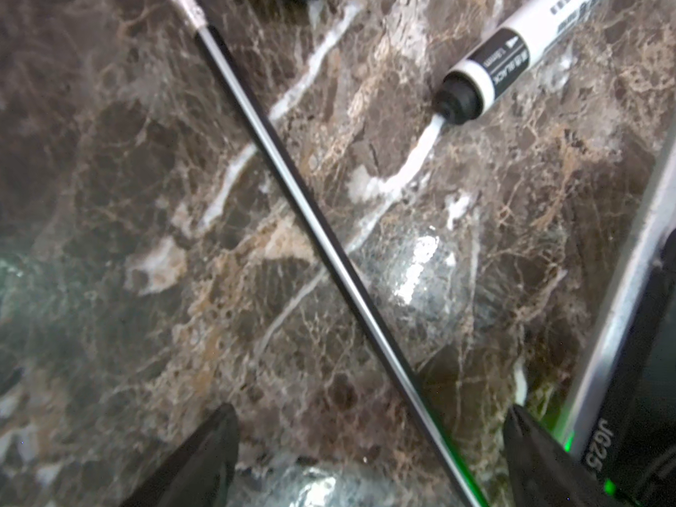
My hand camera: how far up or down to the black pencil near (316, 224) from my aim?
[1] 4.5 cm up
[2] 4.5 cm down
[1] 4.5 cm up
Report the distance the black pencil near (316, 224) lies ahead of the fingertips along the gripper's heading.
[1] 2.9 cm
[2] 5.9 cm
[1] 2.9 cm
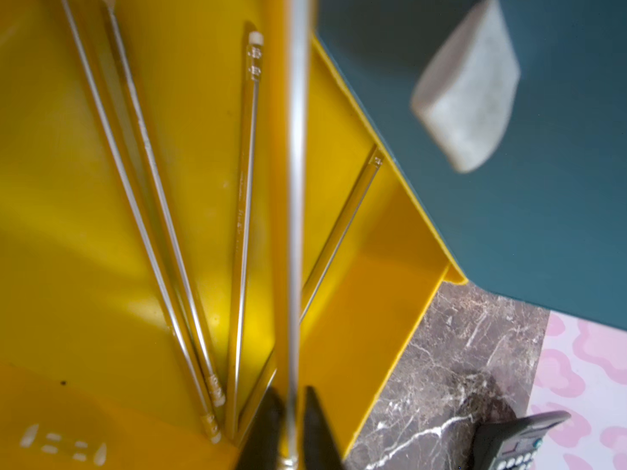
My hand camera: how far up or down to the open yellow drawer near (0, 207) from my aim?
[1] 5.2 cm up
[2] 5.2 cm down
[1] 5.2 cm up
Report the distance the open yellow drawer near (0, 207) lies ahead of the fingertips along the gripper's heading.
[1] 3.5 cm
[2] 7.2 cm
[1] 3.5 cm
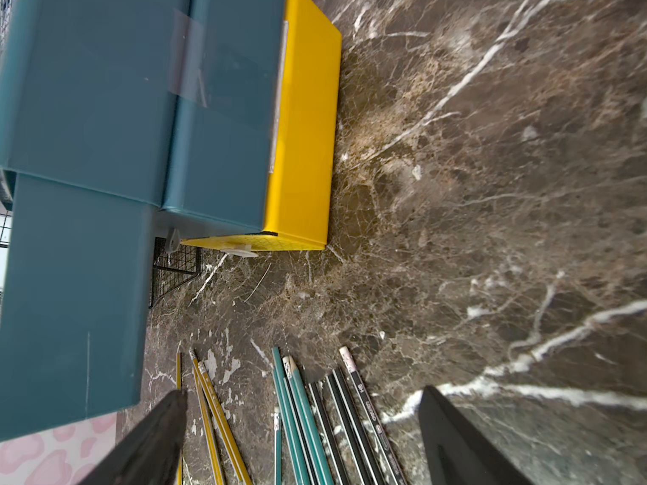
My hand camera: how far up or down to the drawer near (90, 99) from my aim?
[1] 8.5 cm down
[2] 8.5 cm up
[2] 8.5 cm up
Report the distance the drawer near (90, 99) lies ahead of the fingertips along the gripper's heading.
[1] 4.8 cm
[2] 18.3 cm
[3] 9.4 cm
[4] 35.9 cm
[3] 9.4 cm
